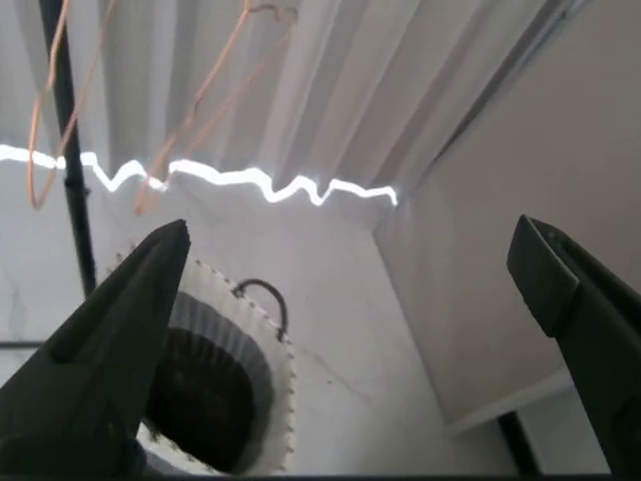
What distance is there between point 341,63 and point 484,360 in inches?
38.37

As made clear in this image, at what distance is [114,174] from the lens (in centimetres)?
144.2

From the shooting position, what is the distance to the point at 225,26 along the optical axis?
3.734 feet

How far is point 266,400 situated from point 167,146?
0.849 metres

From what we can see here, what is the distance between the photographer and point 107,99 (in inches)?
48.51

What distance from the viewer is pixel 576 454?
3.729 ft

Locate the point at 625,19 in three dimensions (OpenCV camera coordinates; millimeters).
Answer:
(712, -516, 1002)

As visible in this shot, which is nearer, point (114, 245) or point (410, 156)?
point (114, 245)

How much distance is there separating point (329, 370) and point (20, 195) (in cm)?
108.7

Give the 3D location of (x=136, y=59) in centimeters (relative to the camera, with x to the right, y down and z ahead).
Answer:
(-49.9, -49.1, 116.2)

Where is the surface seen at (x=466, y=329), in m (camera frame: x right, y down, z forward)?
(0.441, 0.268, 1.305)

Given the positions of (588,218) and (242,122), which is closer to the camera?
(588,218)

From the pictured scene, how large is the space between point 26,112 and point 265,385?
3.474 feet

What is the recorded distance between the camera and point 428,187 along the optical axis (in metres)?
1.528

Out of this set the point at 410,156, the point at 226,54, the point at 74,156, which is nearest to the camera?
the point at 74,156

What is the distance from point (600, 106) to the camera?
1024 millimetres

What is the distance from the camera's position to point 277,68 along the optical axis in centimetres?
129.0

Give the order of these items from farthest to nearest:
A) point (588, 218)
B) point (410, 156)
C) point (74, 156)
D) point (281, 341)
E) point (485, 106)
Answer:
1. point (410, 156)
2. point (485, 106)
3. point (588, 218)
4. point (281, 341)
5. point (74, 156)

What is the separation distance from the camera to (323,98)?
140.4 centimetres

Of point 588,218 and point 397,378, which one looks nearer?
point 588,218

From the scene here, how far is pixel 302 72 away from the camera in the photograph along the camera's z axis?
130.7cm

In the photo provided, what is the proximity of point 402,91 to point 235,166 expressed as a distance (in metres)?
0.647

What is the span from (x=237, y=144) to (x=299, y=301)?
1.925 feet
